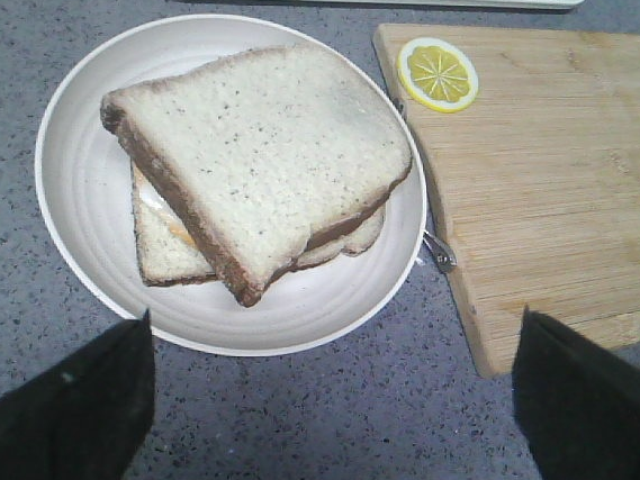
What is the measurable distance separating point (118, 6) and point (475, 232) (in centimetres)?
25.3

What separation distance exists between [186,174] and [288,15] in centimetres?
18.5

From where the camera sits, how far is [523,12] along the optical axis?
44.6 centimetres

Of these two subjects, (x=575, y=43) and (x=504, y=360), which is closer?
(x=504, y=360)

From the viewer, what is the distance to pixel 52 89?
300mm

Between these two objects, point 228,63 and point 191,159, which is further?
point 228,63

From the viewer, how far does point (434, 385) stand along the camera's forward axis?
0.293 metres

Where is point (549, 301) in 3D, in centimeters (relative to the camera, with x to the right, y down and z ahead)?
(13.3, 3.6, 31.9)

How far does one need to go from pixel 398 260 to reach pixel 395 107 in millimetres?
112

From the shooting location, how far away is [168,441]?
247 mm

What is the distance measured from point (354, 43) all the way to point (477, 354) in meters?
0.222

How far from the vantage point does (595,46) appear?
16.77 inches

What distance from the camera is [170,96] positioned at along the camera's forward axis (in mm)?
253

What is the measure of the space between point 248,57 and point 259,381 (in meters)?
0.162

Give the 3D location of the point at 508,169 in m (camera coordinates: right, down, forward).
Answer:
(0.121, -0.045, 0.350)

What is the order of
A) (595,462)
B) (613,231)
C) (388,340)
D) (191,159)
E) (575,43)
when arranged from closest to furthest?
(595,462), (191,159), (388,340), (613,231), (575,43)

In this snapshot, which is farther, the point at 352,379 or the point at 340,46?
the point at 340,46

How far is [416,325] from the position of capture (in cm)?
30.4

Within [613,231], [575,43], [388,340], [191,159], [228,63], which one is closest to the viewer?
[191,159]

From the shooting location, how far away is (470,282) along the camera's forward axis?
30.9 centimetres

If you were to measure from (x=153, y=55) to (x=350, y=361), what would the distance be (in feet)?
0.655

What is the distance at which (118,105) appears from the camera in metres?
0.239

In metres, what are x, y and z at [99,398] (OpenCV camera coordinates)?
(-0.033, 0.023, 0.084)
